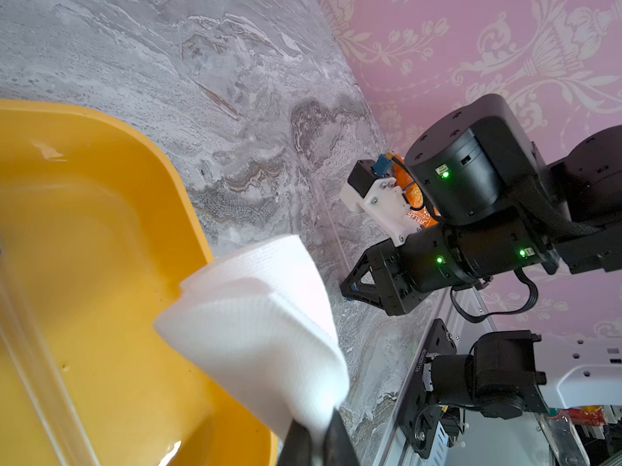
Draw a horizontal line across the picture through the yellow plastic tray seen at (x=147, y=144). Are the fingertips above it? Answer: no
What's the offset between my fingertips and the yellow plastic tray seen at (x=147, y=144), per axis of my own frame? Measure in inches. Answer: left 4.1in; up 2.5in; forward 5.1in
